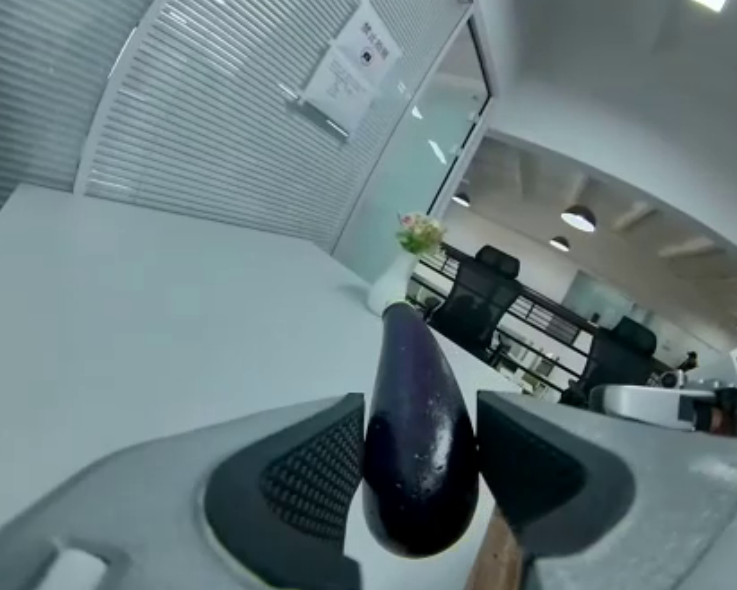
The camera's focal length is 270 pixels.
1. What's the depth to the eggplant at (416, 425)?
9.6 centimeters.
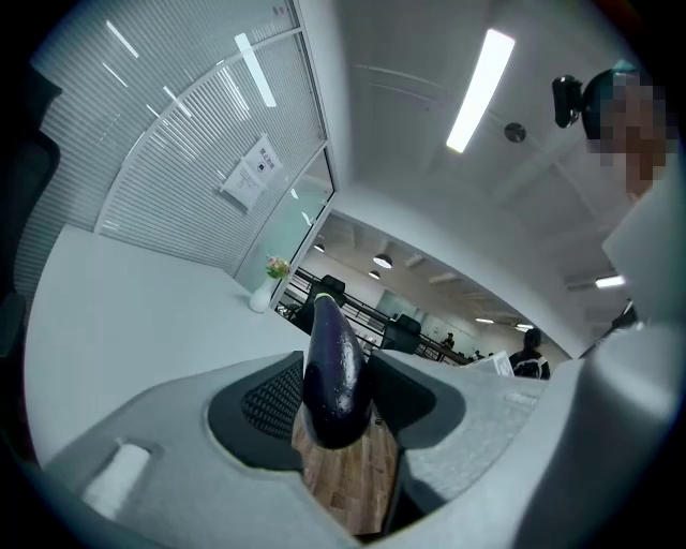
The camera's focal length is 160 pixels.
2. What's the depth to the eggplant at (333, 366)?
9.2 centimeters.
